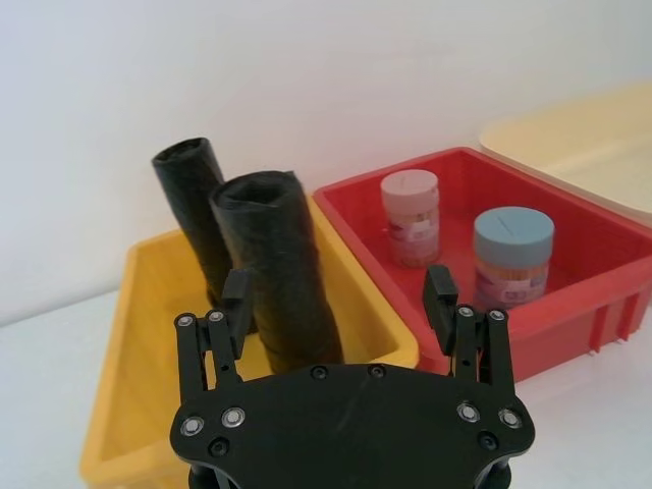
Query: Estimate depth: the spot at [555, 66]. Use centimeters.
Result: 51.6 centimeters
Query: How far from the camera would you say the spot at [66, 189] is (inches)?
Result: 16.0 inches
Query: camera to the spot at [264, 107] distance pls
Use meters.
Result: 0.410 meters
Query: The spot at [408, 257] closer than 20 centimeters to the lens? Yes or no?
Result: No
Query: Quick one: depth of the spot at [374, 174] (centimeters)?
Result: 43.2 centimeters
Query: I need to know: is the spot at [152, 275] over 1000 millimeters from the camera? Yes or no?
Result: No
